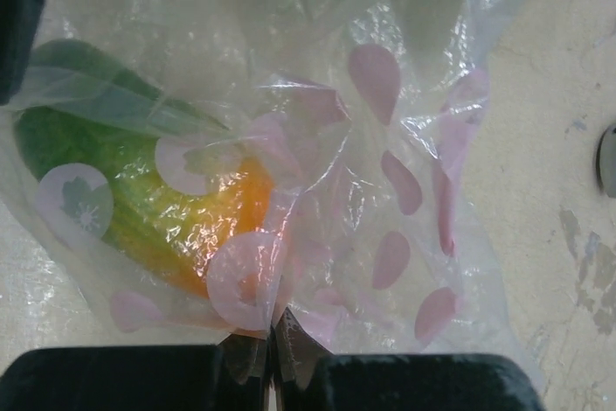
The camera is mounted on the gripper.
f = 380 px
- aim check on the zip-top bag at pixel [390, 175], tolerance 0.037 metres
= No
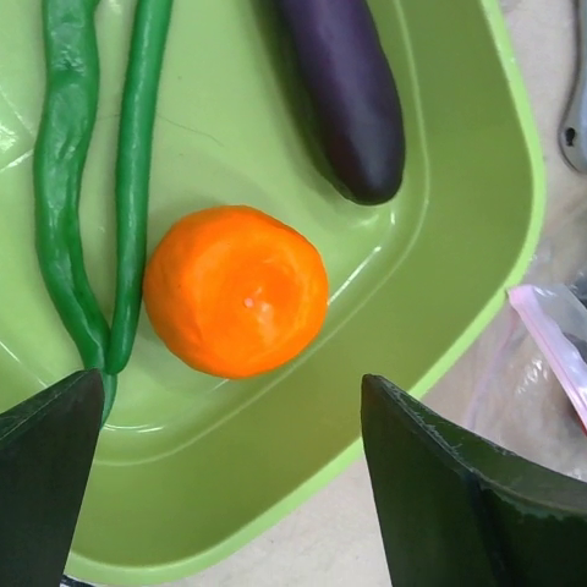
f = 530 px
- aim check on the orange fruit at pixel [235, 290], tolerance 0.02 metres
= No
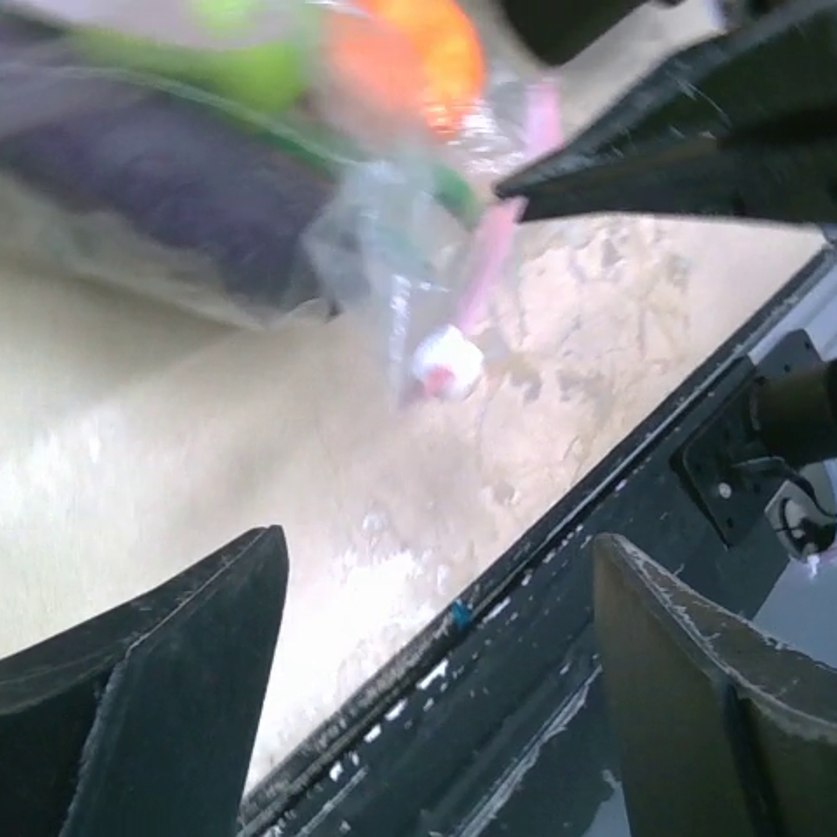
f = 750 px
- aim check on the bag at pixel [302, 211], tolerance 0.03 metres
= No
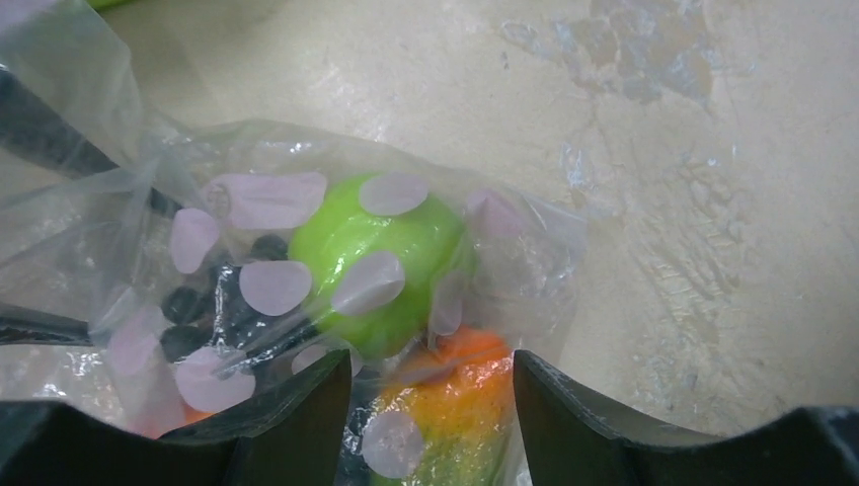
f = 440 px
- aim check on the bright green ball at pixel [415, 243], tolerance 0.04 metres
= Yes
